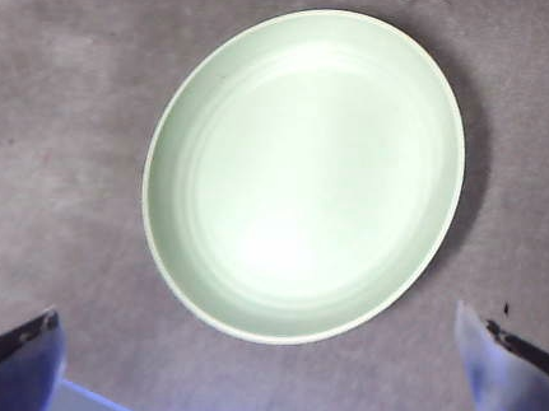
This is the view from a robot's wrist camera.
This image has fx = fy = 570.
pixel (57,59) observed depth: 46 centimeters
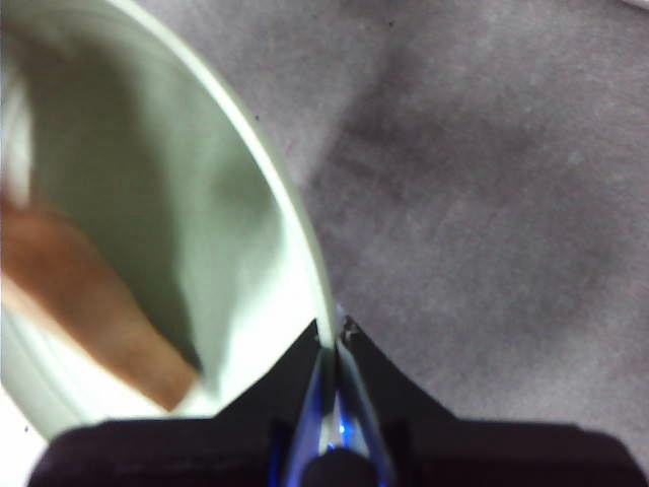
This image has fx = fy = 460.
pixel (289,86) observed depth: 35 centimeters
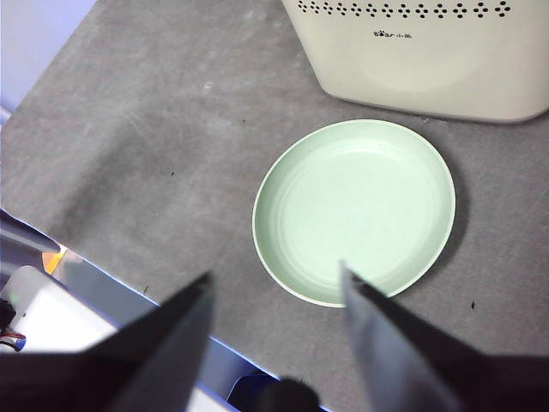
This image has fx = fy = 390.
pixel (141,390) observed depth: 7 centimeters
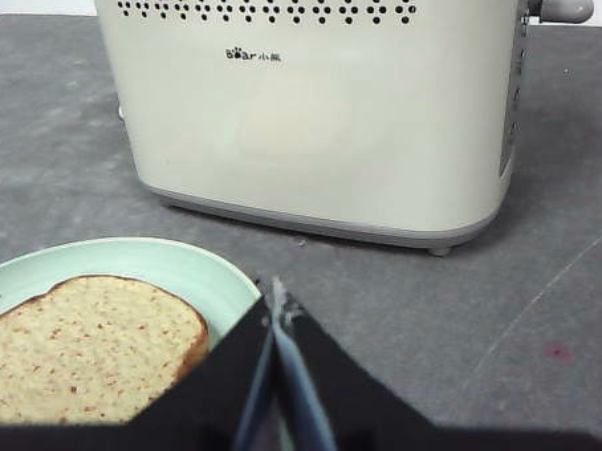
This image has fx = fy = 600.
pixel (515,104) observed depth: 33 centimeters
